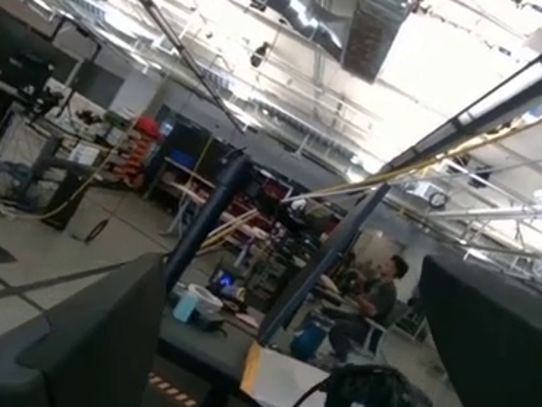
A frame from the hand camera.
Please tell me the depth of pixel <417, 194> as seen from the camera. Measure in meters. 4.740 m
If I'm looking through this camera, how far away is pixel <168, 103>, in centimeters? 481.0 cm
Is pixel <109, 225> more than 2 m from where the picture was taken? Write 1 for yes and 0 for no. 1
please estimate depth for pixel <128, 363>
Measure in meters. 0.082 m
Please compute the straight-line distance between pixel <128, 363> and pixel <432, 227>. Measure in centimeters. 497.8 cm
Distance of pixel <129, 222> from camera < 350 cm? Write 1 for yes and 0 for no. 0
